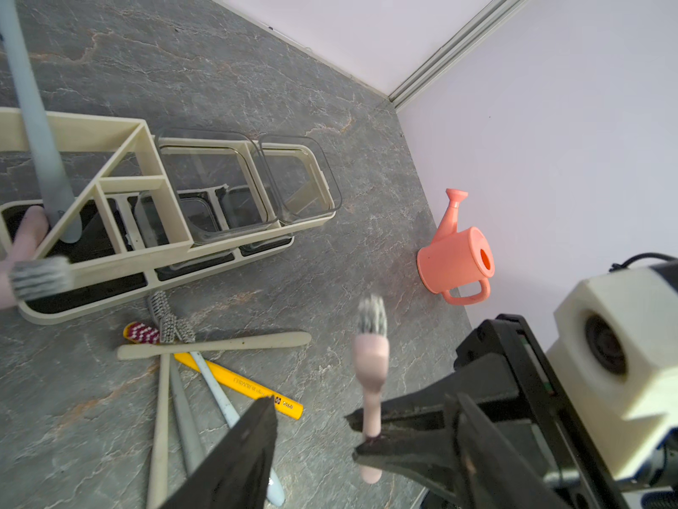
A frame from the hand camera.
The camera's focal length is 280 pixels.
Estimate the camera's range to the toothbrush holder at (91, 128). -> 170 mm
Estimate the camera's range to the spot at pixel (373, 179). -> 563 mm
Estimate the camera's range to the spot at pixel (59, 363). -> 210 mm
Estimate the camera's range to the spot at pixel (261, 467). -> 87 mm
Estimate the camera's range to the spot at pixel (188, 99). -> 343 mm
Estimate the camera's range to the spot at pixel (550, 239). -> 595 mm
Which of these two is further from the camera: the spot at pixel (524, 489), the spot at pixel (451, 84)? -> the spot at pixel (451, 84)
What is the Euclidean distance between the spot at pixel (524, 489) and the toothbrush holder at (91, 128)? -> 240 mm
